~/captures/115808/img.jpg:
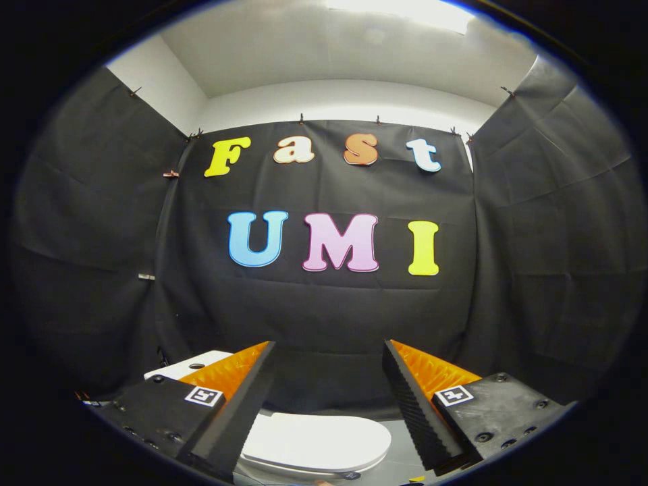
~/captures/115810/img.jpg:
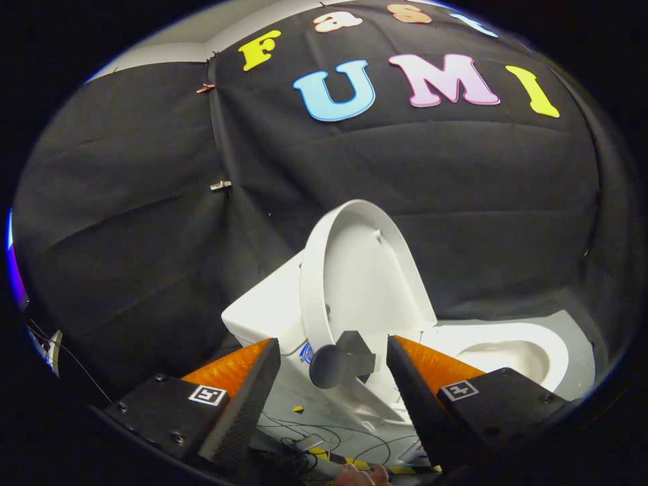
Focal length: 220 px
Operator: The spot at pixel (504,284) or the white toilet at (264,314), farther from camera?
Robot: spot at pixel (504,284)
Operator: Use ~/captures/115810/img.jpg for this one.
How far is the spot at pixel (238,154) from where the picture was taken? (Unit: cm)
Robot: 104.7
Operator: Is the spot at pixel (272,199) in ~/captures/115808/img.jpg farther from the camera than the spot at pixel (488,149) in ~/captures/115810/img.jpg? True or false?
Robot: true
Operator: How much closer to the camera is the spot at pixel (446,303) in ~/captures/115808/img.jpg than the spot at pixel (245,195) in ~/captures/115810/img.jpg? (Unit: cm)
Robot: 15.3
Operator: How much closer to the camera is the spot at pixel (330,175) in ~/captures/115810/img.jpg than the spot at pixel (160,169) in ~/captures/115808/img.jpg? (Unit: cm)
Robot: 34.2
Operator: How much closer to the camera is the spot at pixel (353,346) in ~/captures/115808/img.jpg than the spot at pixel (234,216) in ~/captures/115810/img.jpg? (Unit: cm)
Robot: 22.5
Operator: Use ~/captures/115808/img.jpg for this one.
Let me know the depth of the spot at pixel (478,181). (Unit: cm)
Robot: 117.1
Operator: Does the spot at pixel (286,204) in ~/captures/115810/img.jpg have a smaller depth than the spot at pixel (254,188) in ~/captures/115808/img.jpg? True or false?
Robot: true
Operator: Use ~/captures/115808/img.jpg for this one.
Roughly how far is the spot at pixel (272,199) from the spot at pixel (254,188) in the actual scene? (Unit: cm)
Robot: 16.8
